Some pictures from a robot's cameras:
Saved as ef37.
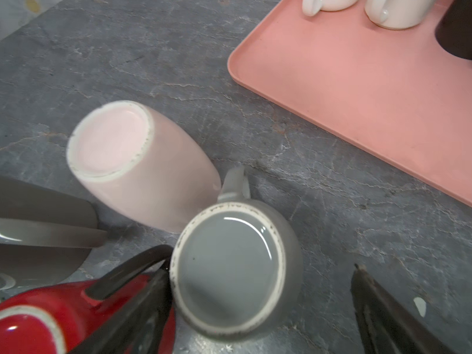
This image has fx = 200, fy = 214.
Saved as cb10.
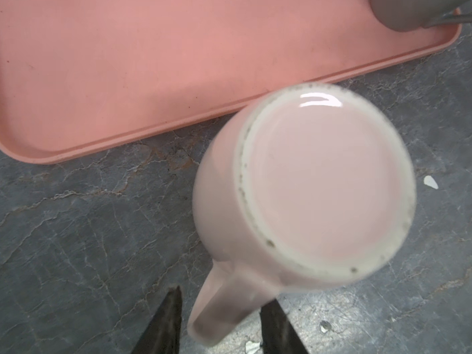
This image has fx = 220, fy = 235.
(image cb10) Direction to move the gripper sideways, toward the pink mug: right.
